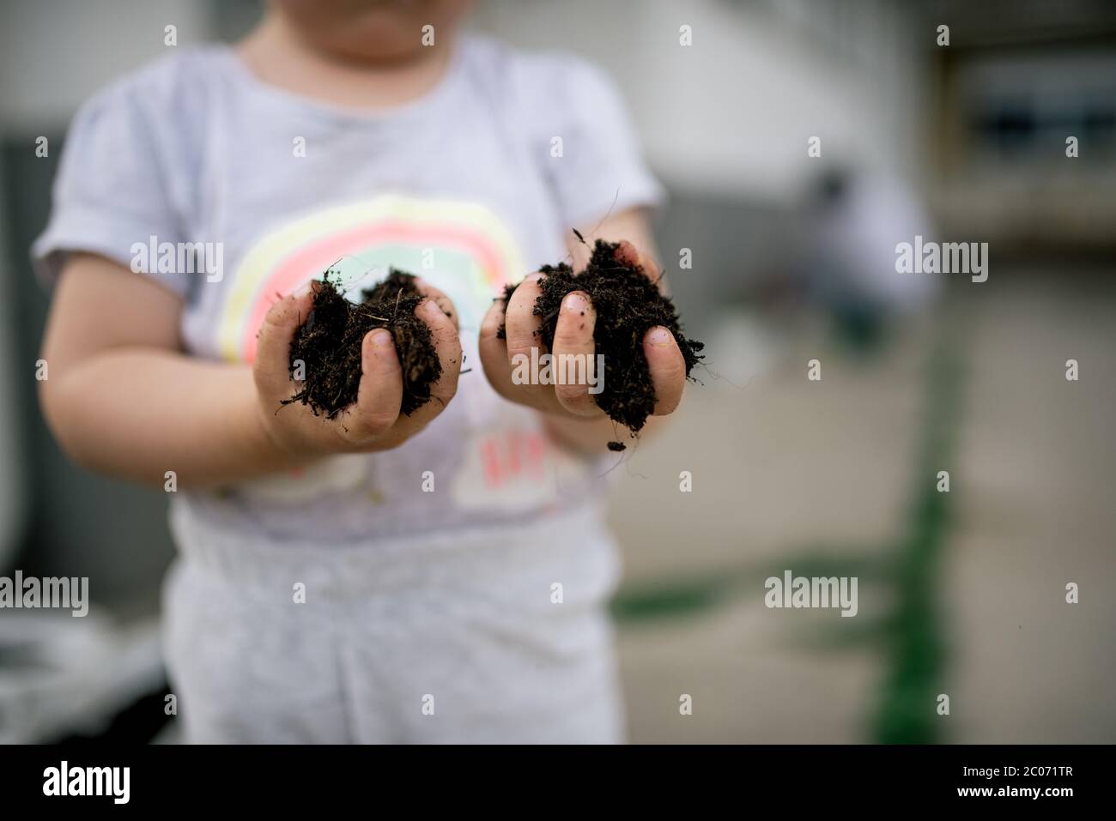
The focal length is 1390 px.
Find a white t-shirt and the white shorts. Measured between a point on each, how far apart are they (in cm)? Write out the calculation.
White t-shirt: at (368, 215), depth ≈ 69.4 cm
White shorts: at (395, 636), depth ≈ 69.7 cm
Difference in the image plane ≈ 21.1 cm
Depth difference = 69.7 - 69.4 = 0.3 cm
Distance = sqrt(difference in the image plane^2 + depth difference^2) = sqrt(21.1^2 + 0.3^2) = 21.1 cm
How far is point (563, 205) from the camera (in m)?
0.749
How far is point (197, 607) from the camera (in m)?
0.717
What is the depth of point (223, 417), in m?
0.628
